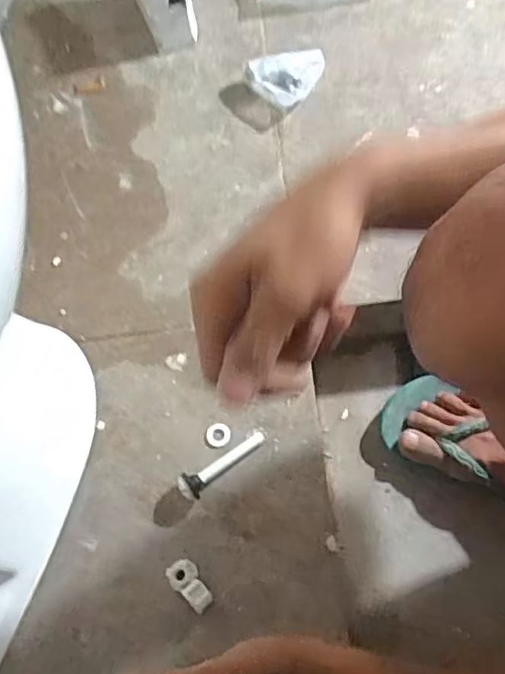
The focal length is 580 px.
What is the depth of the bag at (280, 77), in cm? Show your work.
Endpoints: (244, 72), (324, 72)
Physical size: about 9.1 cm
Size in pixels = 324 - 244 = 80 px
Depth = focal length * physical size / size in pixels = 580 * 9.1 / 80 = 66.0 cm
